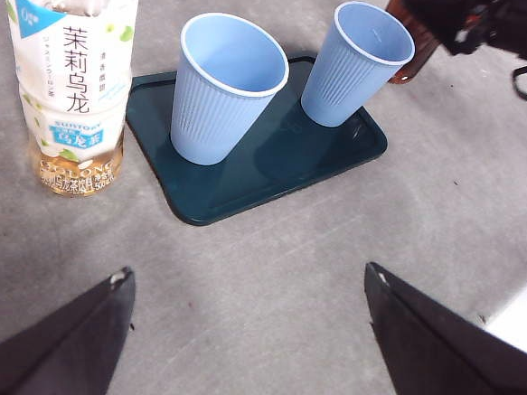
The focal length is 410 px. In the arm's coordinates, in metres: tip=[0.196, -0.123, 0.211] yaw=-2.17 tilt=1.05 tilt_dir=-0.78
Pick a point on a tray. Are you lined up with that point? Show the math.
Tray: at (287, 153)
Going straight down, the gripper lands: below the image
Gap right in the image ≈ 0.089 m
Gap up in the image ≈ 0.217 m
Image right, in the arm's axes = (cos(yaw), sin(yaw)) = (cos(-2.17), sin(-2.17)) = (-0.564, -0.826)
Image up, in the arm's axes = (-sin(yaw), cos(yaw)) = (0.826, -0.564)
Move = gap right × image right + gap up × image up = 0.089 × (-0.564, -0.826) + 0.217 × (0.826, -0.564) = (0.129, -0.196) m
Target = tip + move = (0.196, -0.123) + (0.129, -0.196) = (0.325, -0.319) m
Distance to move = √(0.129² + (-0.196)²) = 0.235 m
Lined up (within 0.02 m)? 0.235 ≥ 0.02, so no
